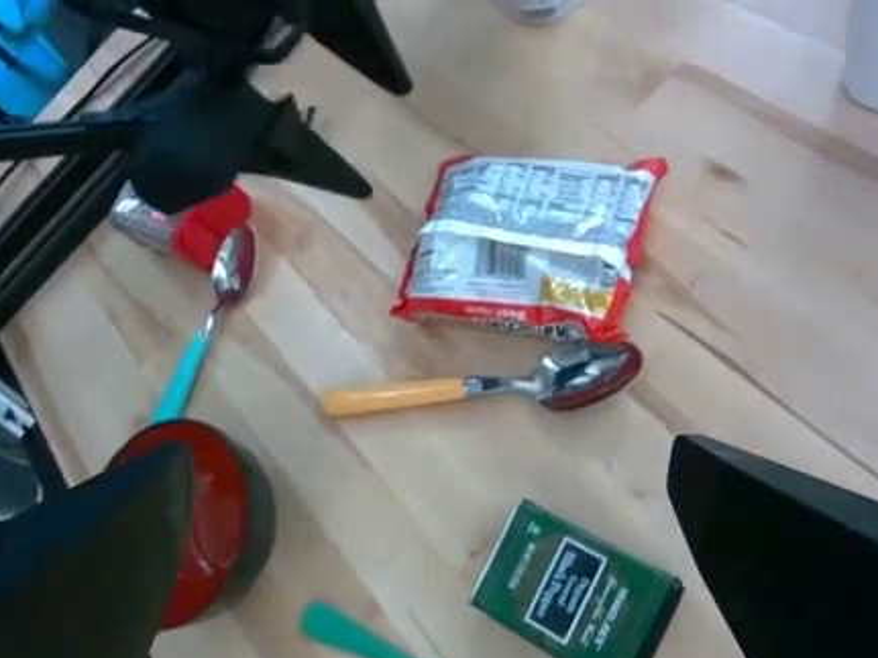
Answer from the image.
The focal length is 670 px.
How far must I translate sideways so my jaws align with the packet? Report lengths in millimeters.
Right: 70 millimetres
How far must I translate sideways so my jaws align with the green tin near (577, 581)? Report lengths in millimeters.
Right: 77 millimetres
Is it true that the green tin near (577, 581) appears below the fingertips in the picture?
Yes
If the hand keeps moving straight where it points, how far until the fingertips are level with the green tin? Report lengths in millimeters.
152 millimetres
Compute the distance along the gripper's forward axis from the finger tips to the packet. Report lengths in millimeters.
260 millimetres
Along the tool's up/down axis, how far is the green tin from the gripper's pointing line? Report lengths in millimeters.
Down: 144 millimetres
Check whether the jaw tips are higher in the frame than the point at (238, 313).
No
